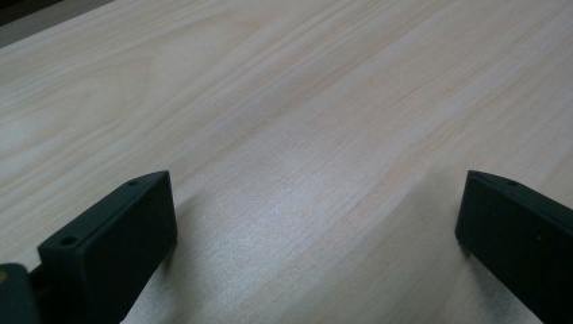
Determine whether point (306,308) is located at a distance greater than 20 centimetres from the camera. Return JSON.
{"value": false}
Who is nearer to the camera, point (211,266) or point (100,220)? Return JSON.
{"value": "point (100,220)"}
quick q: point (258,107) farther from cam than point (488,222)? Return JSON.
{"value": true}
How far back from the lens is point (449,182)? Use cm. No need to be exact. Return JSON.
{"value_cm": 14}
